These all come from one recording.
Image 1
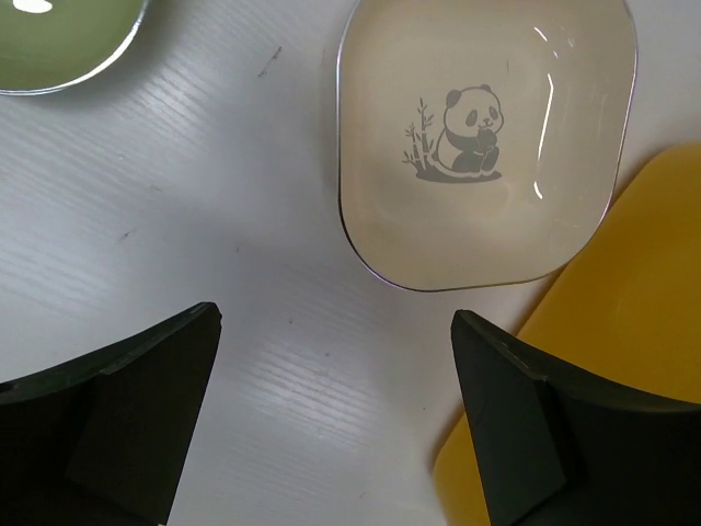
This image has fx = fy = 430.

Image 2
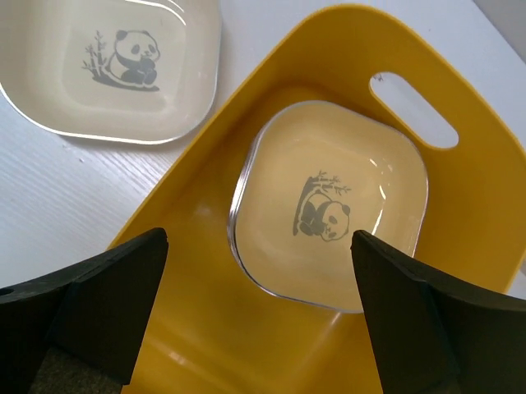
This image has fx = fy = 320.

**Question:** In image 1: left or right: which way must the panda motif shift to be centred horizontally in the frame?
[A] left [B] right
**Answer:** [A] left

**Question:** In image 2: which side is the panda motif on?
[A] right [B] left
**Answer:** [B] left

